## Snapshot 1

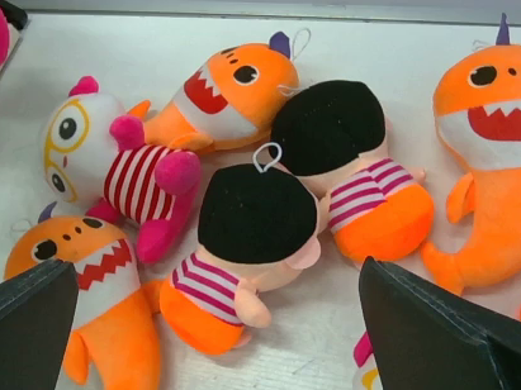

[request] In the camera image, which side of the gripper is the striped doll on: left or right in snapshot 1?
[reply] left
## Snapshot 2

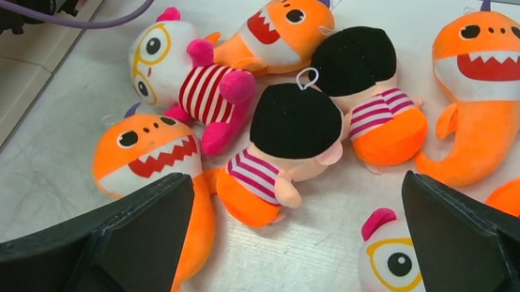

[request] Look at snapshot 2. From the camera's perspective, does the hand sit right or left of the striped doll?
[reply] left
